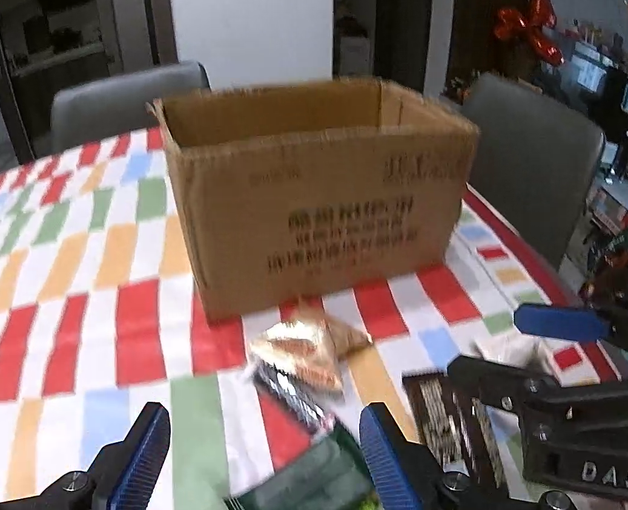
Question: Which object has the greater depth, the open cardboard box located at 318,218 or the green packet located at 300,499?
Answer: open cardboard box

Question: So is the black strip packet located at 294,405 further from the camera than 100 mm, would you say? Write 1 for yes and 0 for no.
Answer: 1

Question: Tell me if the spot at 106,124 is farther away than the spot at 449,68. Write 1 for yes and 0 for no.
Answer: 0

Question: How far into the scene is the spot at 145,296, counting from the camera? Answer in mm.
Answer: 313

